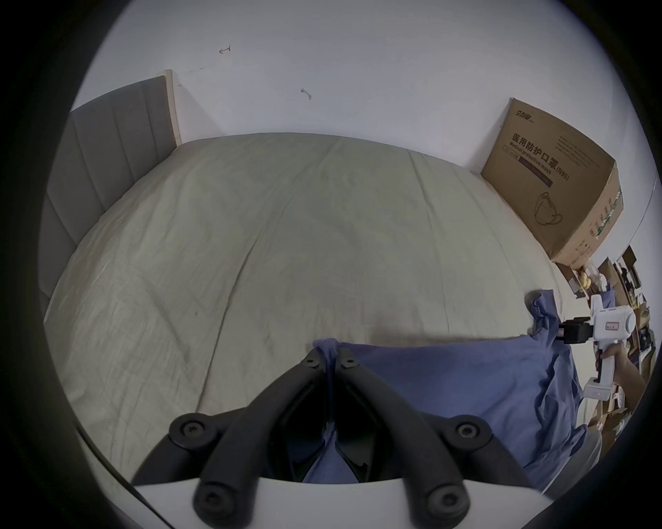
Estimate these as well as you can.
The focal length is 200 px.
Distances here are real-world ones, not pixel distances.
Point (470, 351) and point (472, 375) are 0.031 m apart.
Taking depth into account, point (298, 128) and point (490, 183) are 0.952 m apart.
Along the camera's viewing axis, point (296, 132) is 0.685 m out.
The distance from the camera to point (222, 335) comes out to 0.181 m.
